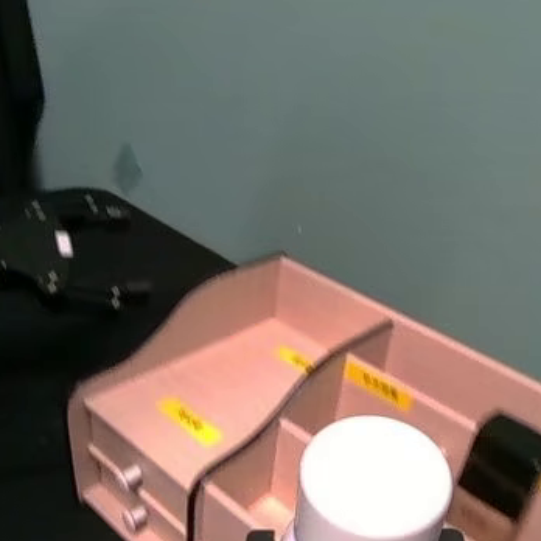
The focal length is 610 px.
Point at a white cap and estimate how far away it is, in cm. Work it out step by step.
Pixel: (376, 488)
Endpoints: (299, 497), (445, 512)
Size in pixels = sqrt((445 - 299)^2 + (512 - 497)^2) = 147 px
True size ≈ 3.0 cm
Depth = focal length * true size / size in pixels = 610 * 3.0 / 147 = 12.4 cm
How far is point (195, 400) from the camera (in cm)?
39.5
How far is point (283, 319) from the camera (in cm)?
48.9
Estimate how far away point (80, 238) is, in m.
0.764
